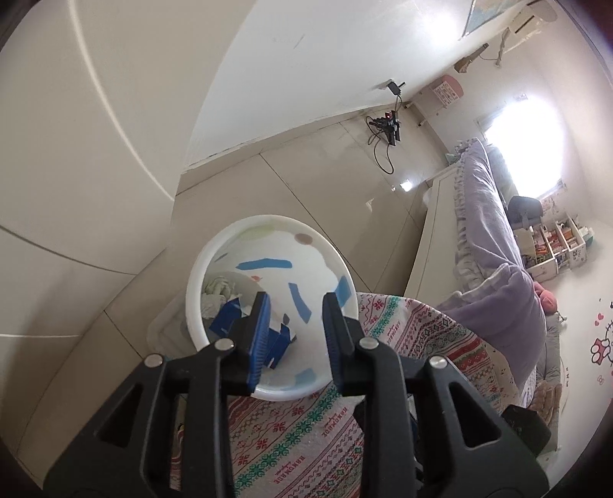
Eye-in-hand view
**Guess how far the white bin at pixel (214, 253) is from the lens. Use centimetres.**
20.5 centimetres.

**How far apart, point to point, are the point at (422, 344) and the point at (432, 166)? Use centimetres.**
199.7 centimetres.

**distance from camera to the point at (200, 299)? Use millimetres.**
185 millimetres.

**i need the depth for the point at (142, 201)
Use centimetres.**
20.7 centimetres.

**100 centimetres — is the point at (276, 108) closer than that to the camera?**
Yes.

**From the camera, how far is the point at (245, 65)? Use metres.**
0.282 metres.

